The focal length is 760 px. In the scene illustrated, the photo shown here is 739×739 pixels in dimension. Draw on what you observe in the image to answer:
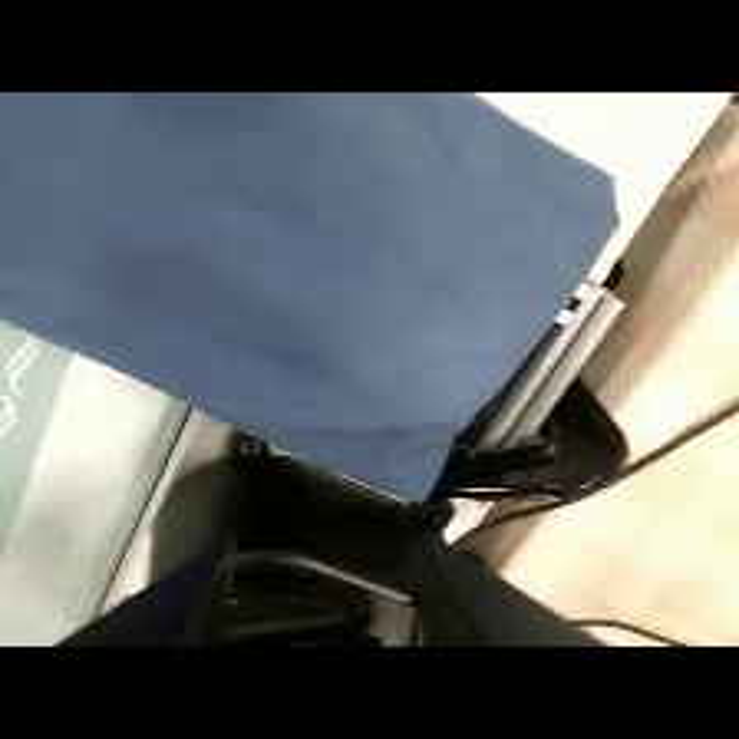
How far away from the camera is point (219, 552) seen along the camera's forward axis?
0.584 feet

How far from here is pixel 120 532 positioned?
0.41 m

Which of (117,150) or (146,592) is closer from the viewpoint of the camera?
(146,592)

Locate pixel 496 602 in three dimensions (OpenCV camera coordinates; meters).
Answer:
(0.035, 0.038, 0.151)

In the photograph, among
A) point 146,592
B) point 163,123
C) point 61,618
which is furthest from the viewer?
point 61,618

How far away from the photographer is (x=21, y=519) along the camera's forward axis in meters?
0.40

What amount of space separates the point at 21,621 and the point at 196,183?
27.3cm

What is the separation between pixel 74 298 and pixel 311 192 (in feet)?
0.37

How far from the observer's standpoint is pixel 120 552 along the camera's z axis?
0.42 metres

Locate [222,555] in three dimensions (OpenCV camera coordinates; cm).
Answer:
(-2.3, 3.4, 17.6)

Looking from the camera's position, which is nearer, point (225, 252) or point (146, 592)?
point (146, 592)

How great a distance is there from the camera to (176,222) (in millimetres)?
322

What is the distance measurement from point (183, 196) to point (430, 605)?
0.698 ft

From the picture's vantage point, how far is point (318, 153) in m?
0.32

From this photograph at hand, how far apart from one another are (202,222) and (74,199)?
2.13 inches

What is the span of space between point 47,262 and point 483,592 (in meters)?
0.25

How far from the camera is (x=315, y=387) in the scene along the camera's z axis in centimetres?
35.8

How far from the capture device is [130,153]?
0.31 m

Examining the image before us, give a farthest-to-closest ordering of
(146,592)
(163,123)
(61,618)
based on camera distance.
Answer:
(61,618)
(163,123)
(146,592)

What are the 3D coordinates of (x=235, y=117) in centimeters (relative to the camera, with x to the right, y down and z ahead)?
(-3.5, -12.0, 31.0)

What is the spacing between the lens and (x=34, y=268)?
0.33 meters

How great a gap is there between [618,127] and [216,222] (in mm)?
190
